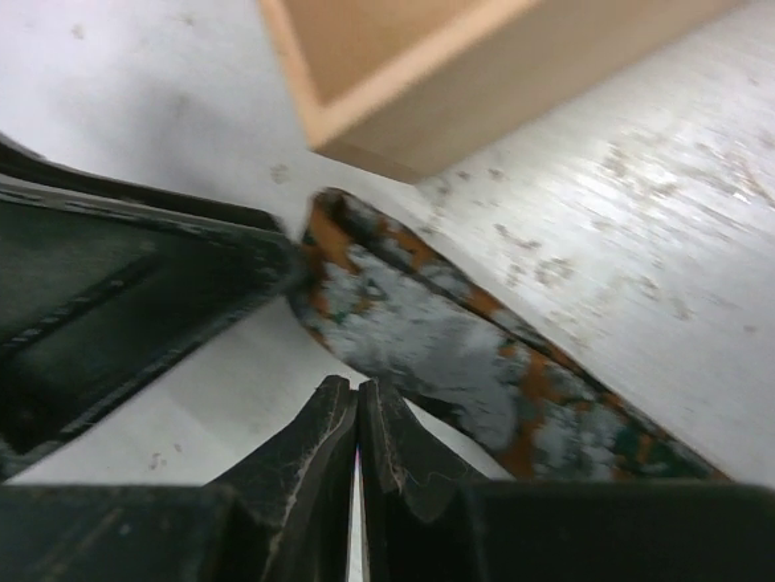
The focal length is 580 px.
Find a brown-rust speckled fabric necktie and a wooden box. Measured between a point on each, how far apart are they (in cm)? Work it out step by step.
Brown-rust speckled fabric necktie: at (416, 328), depth ≈ 16.5 cm
Wooden box: at (420, 76), depth ≈ 11.4 cm
Offset across the image ≈ 5.1 cm
Depth offset = 16.5 − 11.4 = 5.1 cm
Total distance = √(offset across the image² + depth offset²) = √(5.1² + 5.1²) = 7.2 cm
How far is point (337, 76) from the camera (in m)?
0.14
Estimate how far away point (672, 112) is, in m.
0.14
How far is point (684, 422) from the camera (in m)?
0.14
